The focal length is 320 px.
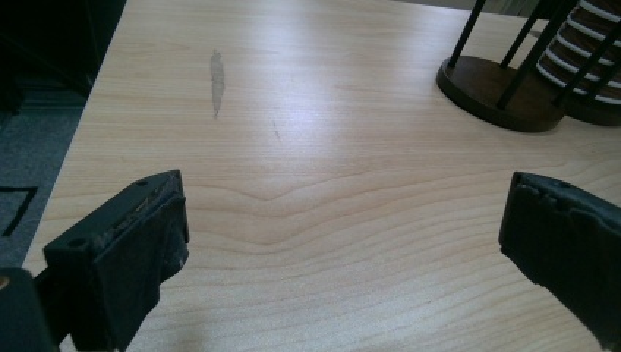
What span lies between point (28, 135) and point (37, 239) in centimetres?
135.8

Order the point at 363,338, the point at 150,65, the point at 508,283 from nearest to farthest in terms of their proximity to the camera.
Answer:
the point at 363,338
the point at 508,283
the point at 150,65

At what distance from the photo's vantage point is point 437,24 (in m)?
0.419

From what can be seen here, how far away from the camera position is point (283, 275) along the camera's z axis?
0.130 m

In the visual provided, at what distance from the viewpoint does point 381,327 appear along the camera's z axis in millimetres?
121

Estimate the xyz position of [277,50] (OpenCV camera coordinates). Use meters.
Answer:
(-0.029, -0.109, 0.275)

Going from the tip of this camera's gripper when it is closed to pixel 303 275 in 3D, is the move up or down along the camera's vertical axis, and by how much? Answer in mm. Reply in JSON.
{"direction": "down", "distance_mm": 39}

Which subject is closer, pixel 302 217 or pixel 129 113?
pixel 302 217

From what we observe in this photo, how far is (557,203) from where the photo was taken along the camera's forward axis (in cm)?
6.9

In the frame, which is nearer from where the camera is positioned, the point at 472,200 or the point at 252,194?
the point at 252,194

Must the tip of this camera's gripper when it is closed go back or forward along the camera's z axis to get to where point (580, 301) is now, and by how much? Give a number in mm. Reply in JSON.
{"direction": "back", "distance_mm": 46}

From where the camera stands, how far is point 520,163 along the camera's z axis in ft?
0.713

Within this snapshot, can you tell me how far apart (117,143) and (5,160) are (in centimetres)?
124.8

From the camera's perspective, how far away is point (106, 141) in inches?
6.49

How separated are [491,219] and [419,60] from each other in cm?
19.8

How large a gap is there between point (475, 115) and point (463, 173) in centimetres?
8.1

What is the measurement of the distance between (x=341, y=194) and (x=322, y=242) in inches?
1.29

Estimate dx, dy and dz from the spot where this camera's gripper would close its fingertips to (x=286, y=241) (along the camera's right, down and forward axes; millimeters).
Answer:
(-21, 27, 29)

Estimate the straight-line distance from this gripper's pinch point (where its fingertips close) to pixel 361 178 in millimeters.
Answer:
70

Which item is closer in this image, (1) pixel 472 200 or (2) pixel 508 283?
(2) pixel 508 283

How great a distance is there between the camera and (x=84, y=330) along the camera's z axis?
60mm

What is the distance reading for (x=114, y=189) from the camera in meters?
0.145

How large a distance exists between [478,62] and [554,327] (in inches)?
9.93

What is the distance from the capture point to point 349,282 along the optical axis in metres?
0.132

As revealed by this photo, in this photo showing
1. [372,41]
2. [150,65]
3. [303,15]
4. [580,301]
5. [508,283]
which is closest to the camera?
[580,301]

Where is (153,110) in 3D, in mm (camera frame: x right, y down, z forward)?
(-94, -39, 189)

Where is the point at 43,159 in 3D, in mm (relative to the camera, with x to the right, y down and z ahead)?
(-900, -58, 1061)
